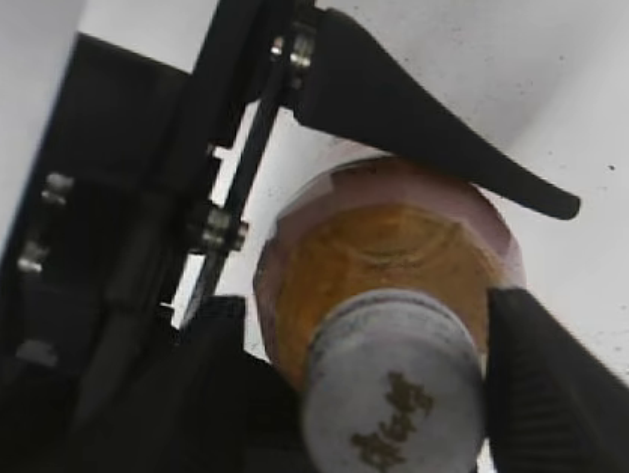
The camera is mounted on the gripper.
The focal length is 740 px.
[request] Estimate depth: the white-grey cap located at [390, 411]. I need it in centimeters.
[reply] About 11.2 cm.
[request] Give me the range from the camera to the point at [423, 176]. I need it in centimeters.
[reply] About 16.2 cm.
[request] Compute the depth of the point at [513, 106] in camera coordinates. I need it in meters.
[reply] About 0.311 m.
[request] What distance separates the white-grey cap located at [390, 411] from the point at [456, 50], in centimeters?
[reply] About 22.8 cm.
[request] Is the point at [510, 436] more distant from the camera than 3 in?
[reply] Yes.
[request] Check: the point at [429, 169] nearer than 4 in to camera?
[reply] No.
